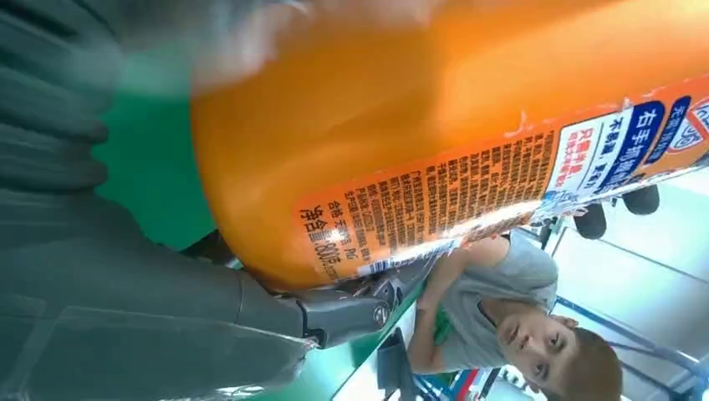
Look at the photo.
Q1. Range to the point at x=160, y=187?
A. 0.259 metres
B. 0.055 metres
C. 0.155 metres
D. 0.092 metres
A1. A. 0.259 metres

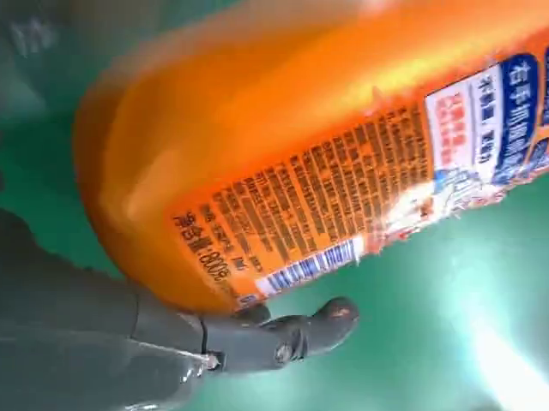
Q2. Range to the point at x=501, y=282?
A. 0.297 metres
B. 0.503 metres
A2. A. 0.297 metres

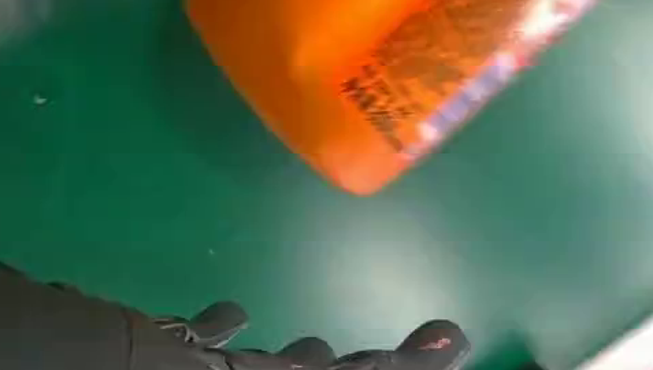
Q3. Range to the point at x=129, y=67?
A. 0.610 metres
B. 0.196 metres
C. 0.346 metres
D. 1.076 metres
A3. B. 0.196 metres

